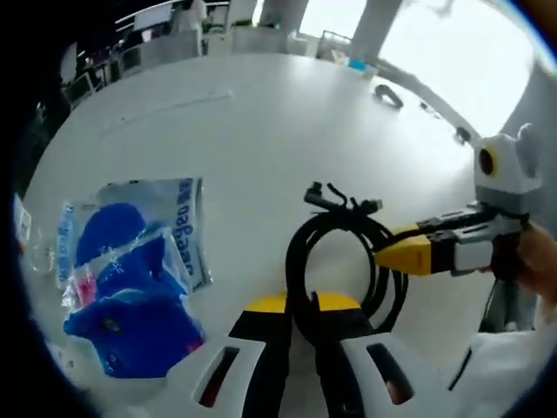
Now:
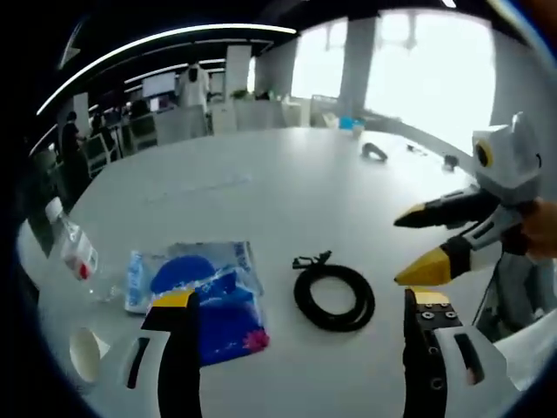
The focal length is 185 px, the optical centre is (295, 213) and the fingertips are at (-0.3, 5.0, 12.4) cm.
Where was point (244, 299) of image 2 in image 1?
[170, 300]
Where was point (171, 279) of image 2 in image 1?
[96, 241]
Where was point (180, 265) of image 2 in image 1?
[107, 218]
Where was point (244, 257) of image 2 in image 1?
[189, 206]
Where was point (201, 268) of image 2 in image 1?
[130, 224]
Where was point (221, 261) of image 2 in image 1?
[155, 212]
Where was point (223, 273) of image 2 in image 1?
[146, 239]
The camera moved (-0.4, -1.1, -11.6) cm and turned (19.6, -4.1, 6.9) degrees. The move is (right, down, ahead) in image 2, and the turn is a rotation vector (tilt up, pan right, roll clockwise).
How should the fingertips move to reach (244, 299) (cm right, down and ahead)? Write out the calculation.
Match in image 1: (170, 300)
Lens distortion: large, but it mostly cancels out here
Without the rotation = (170, 300) rotated by (-19.6, 4.1, -6.9) degrees = (175, 408)
Shift in y = 408 - 299 = 109 px
Pixels from centre = 408 - 213 = 195 px
Depth = (focal length * move down - pixels from centre * move ahead) / shift = (185 * (-1.1) - 195 * (-11.6)) / 109 = (-203.5 - (-2262)) / 109 = 2058.5 / 109 = 18.9 cm
Right of the camera: about -5.8 cm
Down from the camera: about 9.7 cm
From the fingertips = (right, down, depth) - fingertips = (-5.8, 9.7, 18.9) - (-0.3, 5.0, 12.4) = (-5.5, 4.7, 6.5) cm
Would the fingertips close on that exact spot? no
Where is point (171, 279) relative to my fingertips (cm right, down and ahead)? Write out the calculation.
Match in image 1: (96, 241)
Lens distortion: too large to triangulate
Depth: about 20.8 cm
Right of the camera: about -17.7 cm
Down from the camera: about 9.3 cm
From the fingertips = (right, down, depth) - fingertips = (-17.7, 9.3, 20.8) - (-0.3, 5.0, 12.4) = (-17.4, 4.3, 8.4) cm
Would the fingertips close on that exact spot? no
